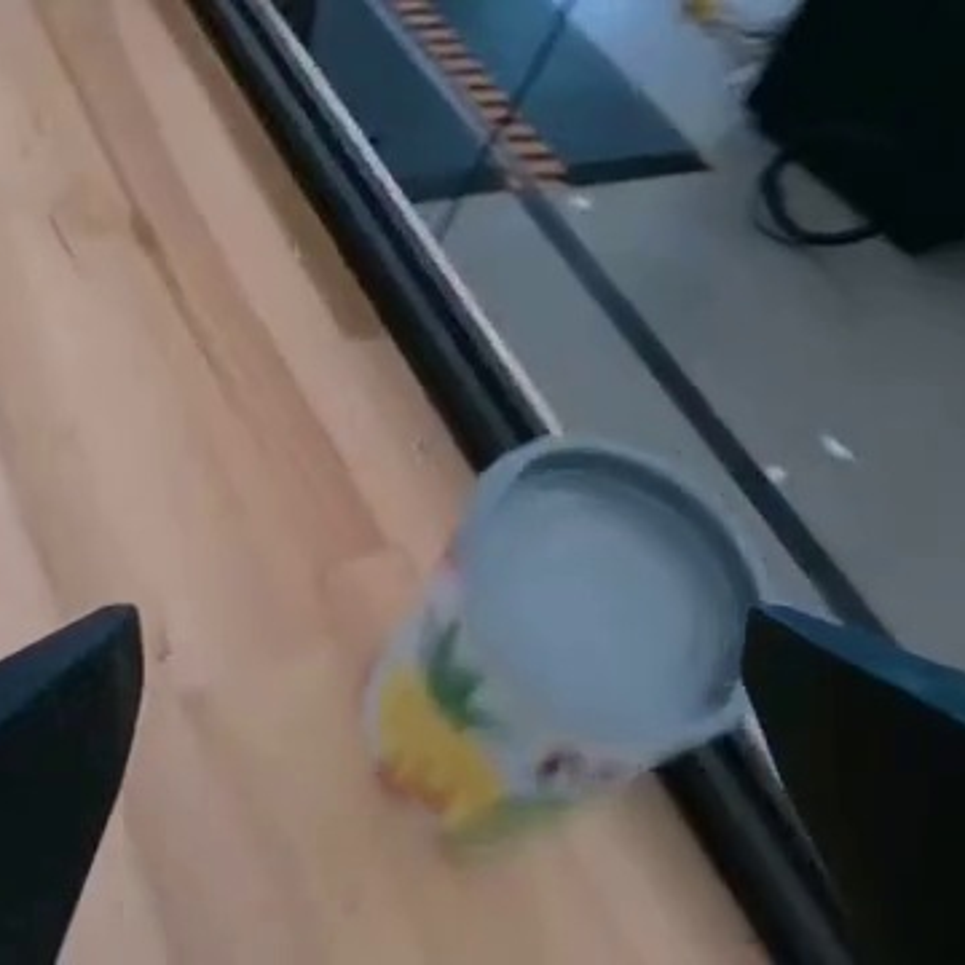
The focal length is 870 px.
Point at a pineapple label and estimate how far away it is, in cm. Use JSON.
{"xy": [572, 644], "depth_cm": 16.9}
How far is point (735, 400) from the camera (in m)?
1.646
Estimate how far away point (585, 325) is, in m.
1.659
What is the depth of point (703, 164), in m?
2.110
